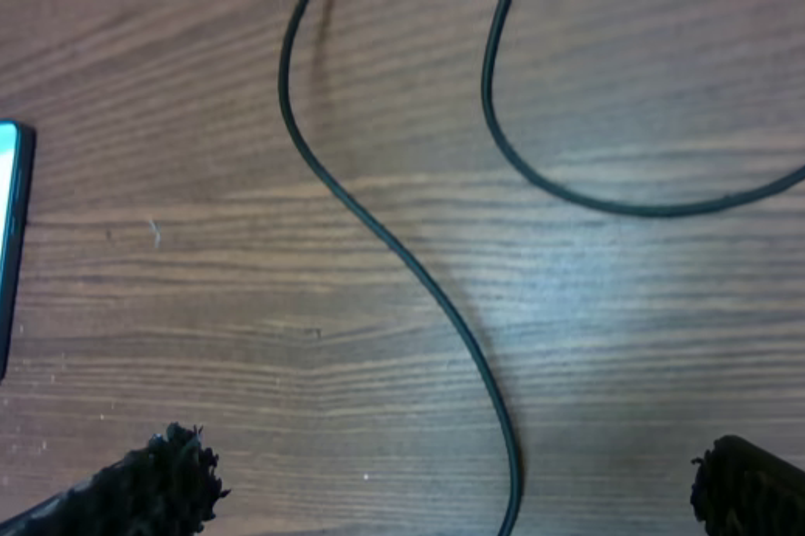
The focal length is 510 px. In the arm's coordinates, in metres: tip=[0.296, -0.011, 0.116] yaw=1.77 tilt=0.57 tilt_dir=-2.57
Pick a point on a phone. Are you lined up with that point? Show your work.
Phone: pixel (3, 138)
Spot straight below the gripper: (533, 385)
Error right in the picture ≈ -0.314 m
Error up in the picture ≈ 0.134 m
Picture right, in the arm's axes = (cos(yaw), sin(yaw)) = (cos(1.77), sin(1.77)) = (-0.198, 0.980)
Picture up, in the arm's axes = (-sin(yaw), cos(yaw)) = (-0.980, -0.198)
Move = error right · picture right + error up · picture up = -0.314 · (-0.198, 0.980) + 0.134 · (-0.980, -0.198) = (-0.069, -0.334) m
Target = tip + move = (0.296, -0.011) + (-0.069, -0.334) = (0.227, -0.345) m
Distance to move = √((-0.069)² + (-0.334)²) = 0.341 m
Lined up (within 0.02 m)? 0.341 ≥ 0.02, so no
